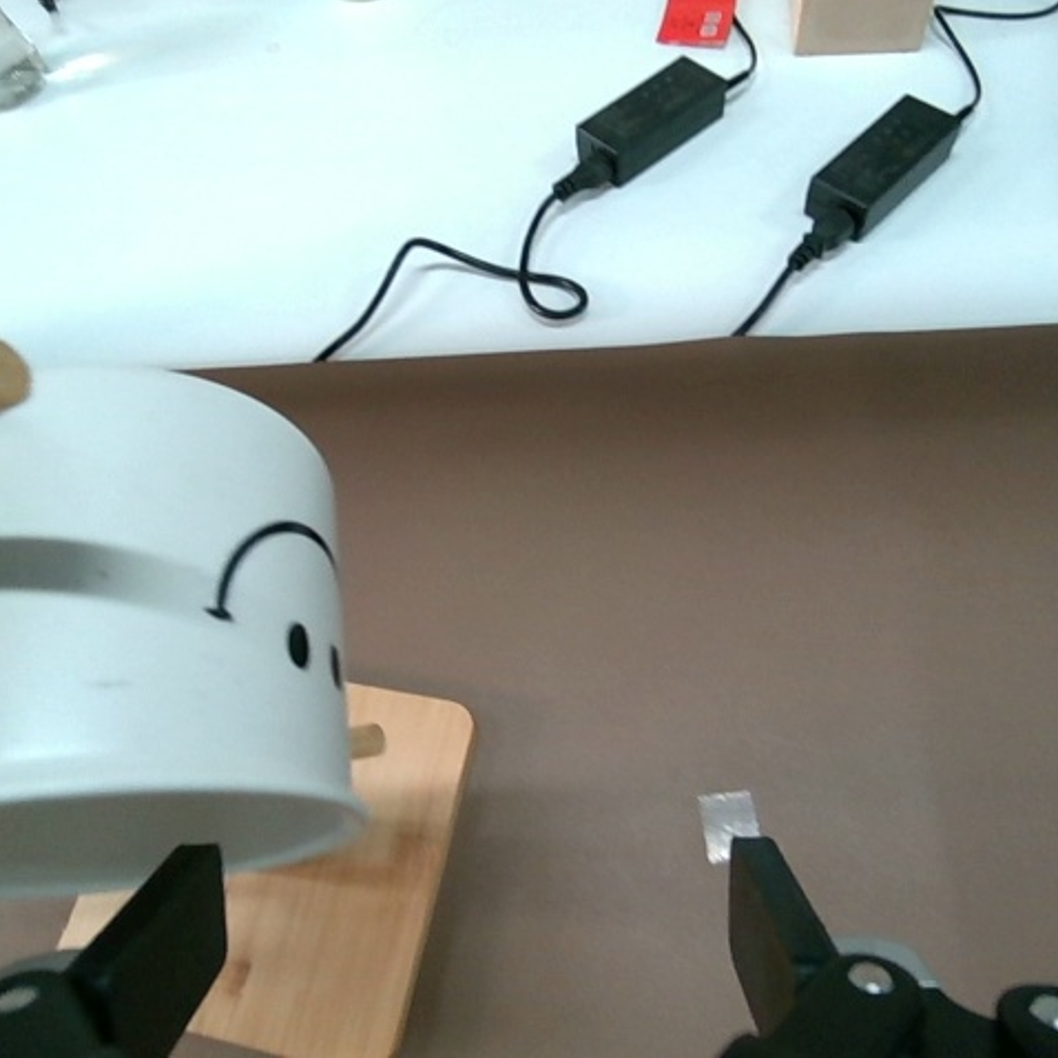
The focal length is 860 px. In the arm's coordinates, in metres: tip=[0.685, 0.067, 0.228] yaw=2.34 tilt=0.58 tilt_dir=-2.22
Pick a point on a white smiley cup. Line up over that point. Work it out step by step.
White smiley cup: pixel (102, 625)
Where the gripper would land: (571, 927)
Gap right in the image ≈ -0.054 m
Gap up in the image ≈ 0.031 m
Image right, in the arm's axes = (cos(yaw), sin(yaw)) = (cos(2.34), sin(2.34)) = (-0.696, 0.718)
Image up, in the arm's axes = (-sin(yaw), cos(yaw)) = (-0.718, -0.696)
Move = gap right · image right + gap up · image up = -0.054 · (-0.696, 0.718) + 0.031 · (-0.718, -0.696) = (0.015, -0.060) m
New position = tip + move = (0.685, 0.067) + (0.015, -0.060) = (0.700, 0.007) m
Distance to move = √(0.015² + (-0.060)²) = 0.062 m
Lined up before the move (within 0.02 m)? 0.062 ≥ 0.02, so no
